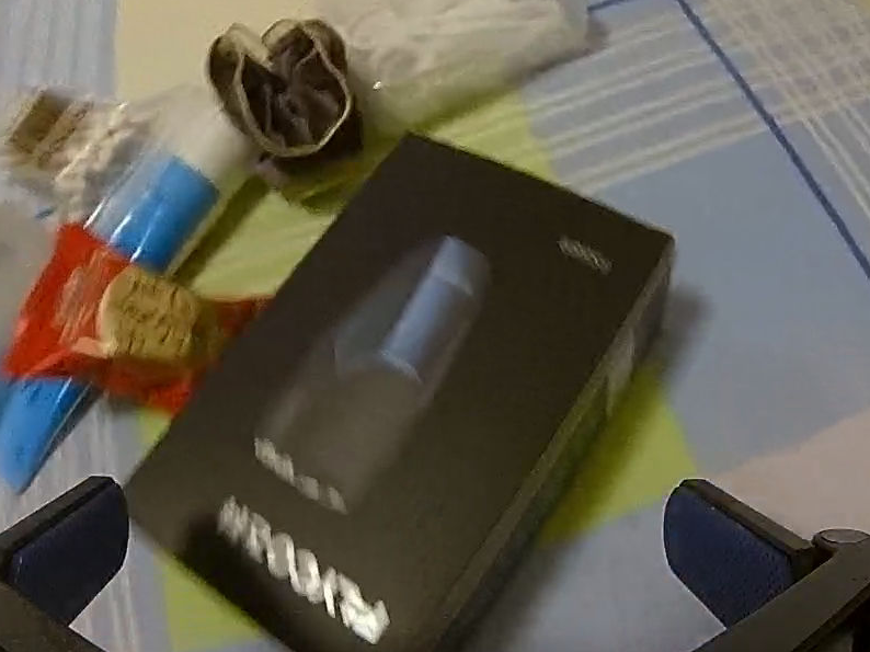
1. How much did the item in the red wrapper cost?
Can't tell from the photo.
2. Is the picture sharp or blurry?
The picture is rather blurry, and the lettering is smeared.
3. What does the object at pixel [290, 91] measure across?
4.1 centimeters
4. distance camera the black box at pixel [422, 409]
18.5 centimeters
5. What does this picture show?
A dark box lies on a patterned, checked cloth between two gripper fingers, with a red packet, a blue and clear item and a brown pouch-like object nearby.
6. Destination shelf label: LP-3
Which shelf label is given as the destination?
LP-3
